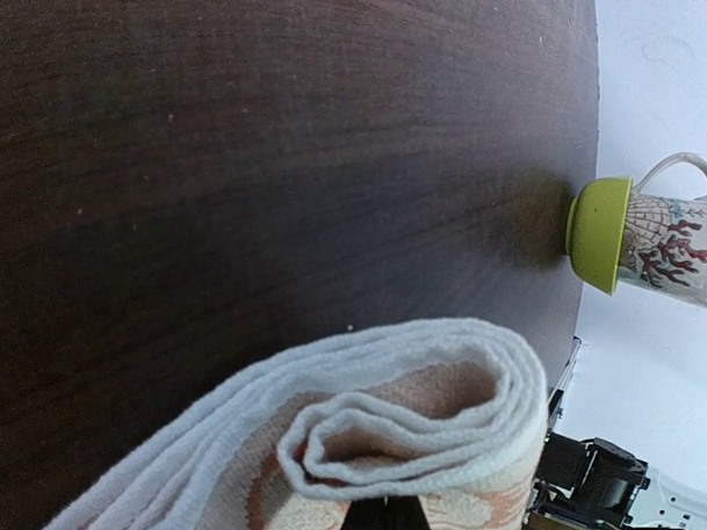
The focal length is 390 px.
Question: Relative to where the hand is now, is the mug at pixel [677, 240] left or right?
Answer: From what I can see, right.

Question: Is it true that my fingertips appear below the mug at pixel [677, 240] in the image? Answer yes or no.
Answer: Yes.

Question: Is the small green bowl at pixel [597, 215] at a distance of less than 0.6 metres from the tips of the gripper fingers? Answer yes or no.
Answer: Yes

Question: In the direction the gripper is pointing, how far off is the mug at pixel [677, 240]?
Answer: 178 millimetres.

